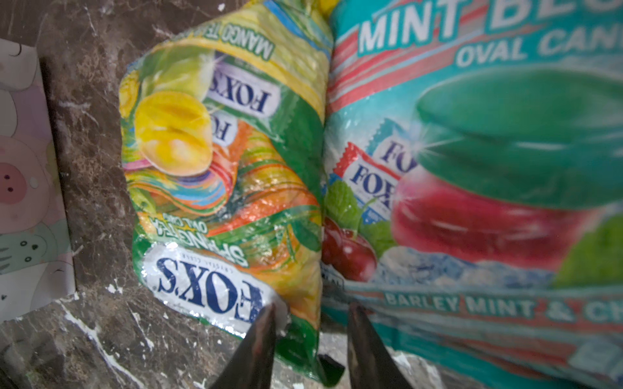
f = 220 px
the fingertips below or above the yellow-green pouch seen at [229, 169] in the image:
below
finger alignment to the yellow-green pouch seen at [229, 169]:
2.7cm left; 6.1cm up
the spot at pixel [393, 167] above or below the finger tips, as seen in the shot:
above
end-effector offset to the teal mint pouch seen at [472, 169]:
4.5cm right; 6.6cm up; 0.6cm back
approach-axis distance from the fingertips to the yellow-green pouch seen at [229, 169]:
0.9cm
